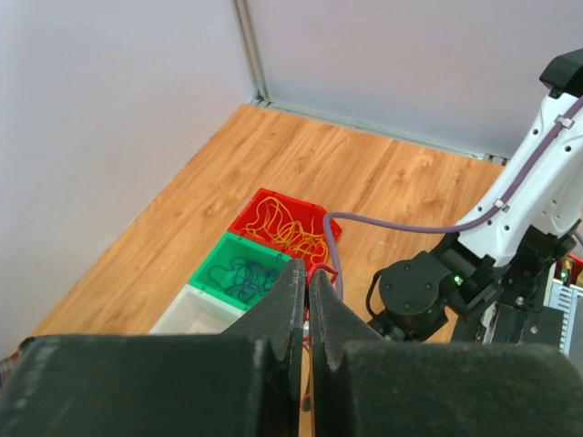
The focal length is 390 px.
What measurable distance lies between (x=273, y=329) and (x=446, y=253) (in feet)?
1.300

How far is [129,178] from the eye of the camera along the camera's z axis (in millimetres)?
861

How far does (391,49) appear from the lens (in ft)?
2.837

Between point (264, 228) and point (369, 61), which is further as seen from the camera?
point (369, 61)

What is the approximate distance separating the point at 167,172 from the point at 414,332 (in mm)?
731

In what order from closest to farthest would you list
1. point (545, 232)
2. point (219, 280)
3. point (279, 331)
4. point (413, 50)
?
1. point (279, 331)
2. point (545, 232)
3. point (219, 280)
4. point (413, 50)

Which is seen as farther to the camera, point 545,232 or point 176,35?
point 176,35

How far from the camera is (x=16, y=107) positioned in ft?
2.059

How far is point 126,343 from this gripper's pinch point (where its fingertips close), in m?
0.116

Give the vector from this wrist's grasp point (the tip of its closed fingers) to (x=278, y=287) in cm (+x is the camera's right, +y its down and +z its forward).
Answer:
(-1.0, 0.0, -3.3)

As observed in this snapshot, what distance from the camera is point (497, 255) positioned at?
0.404 metres

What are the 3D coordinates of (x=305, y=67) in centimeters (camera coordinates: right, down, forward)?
(3.7, -39.0, 102.0)

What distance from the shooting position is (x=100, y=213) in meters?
0.822

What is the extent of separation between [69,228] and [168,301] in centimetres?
23.9

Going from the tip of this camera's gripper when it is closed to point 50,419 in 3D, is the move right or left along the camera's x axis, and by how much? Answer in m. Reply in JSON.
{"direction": "left", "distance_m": 0.024}

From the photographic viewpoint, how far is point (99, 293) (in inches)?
31.32

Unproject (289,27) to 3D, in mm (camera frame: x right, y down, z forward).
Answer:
(-5, -461, 953)

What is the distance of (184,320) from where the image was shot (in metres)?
0.694

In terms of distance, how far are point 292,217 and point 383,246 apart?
188mm

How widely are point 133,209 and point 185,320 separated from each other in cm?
32.7

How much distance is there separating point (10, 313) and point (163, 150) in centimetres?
43.7

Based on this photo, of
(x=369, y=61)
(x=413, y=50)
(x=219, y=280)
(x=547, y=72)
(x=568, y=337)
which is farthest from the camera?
(x=369, y=61)

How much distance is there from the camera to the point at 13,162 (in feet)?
2.127

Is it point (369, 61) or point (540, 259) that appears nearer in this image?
point (540, 259)

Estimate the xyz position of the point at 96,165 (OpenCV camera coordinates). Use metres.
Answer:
(-0.380, -0.104, 0.780)

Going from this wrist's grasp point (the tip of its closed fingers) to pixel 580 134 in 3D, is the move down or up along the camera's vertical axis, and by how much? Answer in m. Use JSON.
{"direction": "up", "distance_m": 0.098}

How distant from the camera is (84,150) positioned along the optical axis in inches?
29.43
